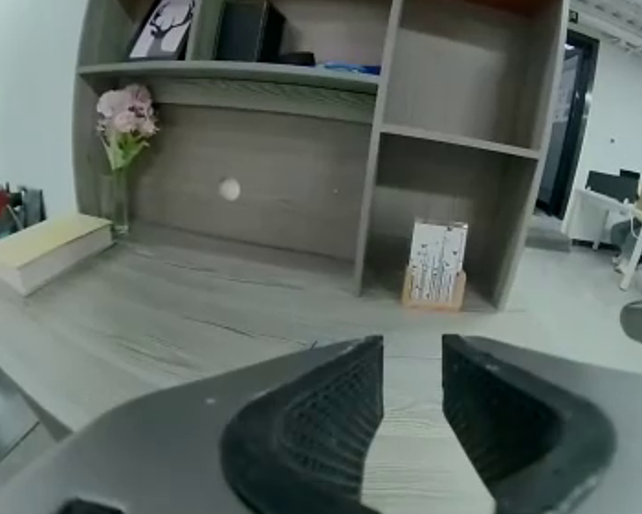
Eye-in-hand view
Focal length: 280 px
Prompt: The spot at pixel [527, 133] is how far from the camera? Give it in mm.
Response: 332 mm.

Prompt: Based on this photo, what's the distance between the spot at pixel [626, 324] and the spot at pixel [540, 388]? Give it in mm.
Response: 182 mm.

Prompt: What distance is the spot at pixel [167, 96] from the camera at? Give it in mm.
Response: 521 mm.

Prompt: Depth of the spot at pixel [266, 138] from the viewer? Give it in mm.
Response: 524 mm.

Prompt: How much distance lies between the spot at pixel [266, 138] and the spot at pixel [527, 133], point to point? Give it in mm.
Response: 481 mm.

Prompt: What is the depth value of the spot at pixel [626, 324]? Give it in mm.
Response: 125 mm.

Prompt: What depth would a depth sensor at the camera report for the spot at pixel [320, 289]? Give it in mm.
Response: 480 mm.

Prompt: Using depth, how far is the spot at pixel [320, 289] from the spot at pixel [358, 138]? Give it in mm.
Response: 277 mm.

